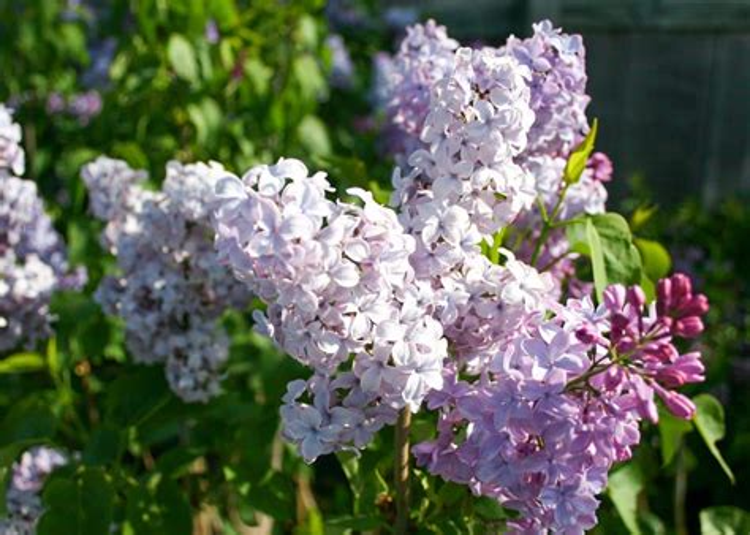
Relative to the camera, is the point at [247, 110] nearer than the green stem seen at [548, 225]? Answer yes or no. -> No
In this picture, how far from the camera is the green leaf seen at [712, 428]? Use a full sentence. -> The depth of the green leaf seen at [712, 428] is 847 millimetres.
please estimate depth for the point at [456, 326]
Use a full sentence. -> The depth at the point at [456, 326] is 687 millimetres.
Camera-to-point at [470, 254] range? Use a full sentence. -> Judging by eye, the point at [470, 254] is 688 millimetres from the camera.
